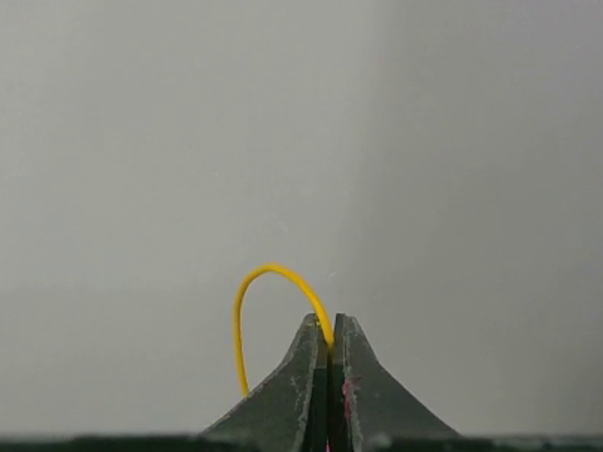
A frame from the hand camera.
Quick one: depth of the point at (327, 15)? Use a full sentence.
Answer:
The distance between the lens and the point at (327, 15) is 14.6 inches.
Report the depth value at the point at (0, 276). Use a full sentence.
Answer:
The depth of the point at (0, 276) is 14.9 inches.
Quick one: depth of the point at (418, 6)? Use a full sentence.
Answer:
The distance between the lens and the point at (418, 6) is 15.0 inches.
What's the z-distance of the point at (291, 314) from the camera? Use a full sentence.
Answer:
The depth at the point at (291, 314) is 17.2 inches.
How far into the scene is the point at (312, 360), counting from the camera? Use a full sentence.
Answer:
The range from the camera to the point at (312, 360) is 4.3 inches.
